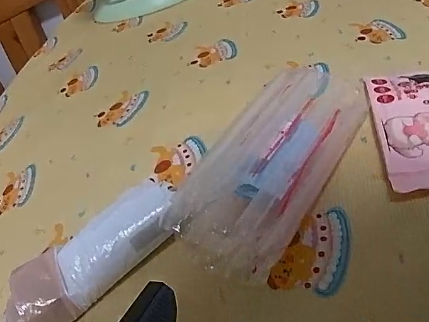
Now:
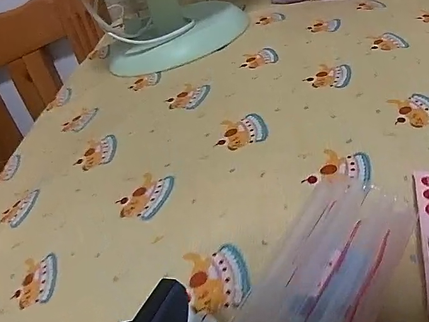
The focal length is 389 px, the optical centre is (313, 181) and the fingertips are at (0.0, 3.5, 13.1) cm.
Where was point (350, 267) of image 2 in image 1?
[301, 135]
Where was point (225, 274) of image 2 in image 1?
[188, 160]
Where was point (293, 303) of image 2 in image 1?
[242, 163]
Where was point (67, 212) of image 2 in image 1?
[49, 130]
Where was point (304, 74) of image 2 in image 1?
[275, 8]
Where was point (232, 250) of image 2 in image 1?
[195, 141]
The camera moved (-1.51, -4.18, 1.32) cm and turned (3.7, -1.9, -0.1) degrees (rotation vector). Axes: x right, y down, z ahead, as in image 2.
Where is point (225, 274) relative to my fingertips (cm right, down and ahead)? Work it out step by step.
In image 1: (188, 160)
Lens distortion: small
Without the rotation = (188, 160) rotated by (-3.7, 1.9, 0.1) degrees = (202, 185)
Disparity in y = 185 - 274 = -89 px
Pixels from centre = 185 - 181 = 4 px
Depth = (focal length * move down - pixels from centre * move ahead) / disparity = (389 * (-4.18) - 4 * 1.32) / (-89) = (-1626.02 - 5.28) / (-89) = -1631.3 / (-89) = 18.3 cm
Right of the camera: about -4.3 cm
Down from the camera: about 4.6 cm
Offset = (right, down, depth) - fingertips = (-4.3, 4.6, 18.3) - (0.0, 3.5, 13.1) = (-4.3, 1.1, 5.2) cm
Would the fingertips close on that exact spot? no
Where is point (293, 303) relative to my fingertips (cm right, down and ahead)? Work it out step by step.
In image 1: (242, 163)
Lens distortion: small
Without the rotation = (242, 163) rotated by (-3.7, 1.9, 0.1) degrees = (255, 188)
Disparity in y = 188 - 303 = -115 px
Pixels from centre = 188 - 181 = 7 px
Depth = (focal length * move down - pixels from centre * move ahead) / disparity = (389 * (-4.18) - 7 * 1.32) / (-115) = (-1626.02 - 9.24) / (-115) = -1635.26 / (-115) = 14.2 cm
Right of the camera = (x - centre x) * depth / focal length = (293 - 313) * 14.2 / 389 = -0.7 cm
Down from the camera = (y - centre y) * depth / focal length = (303 - 181) * 14.2 / 389 = 4.5 cm
Offset = (right, down, depth) - fingertips = (-0.7, 4.5, 14.2) - (0.0, 3.5, 13.1) = (-0.7, 1.0, 1.1) cm
Would the fingertips close on that exact spot? maybe
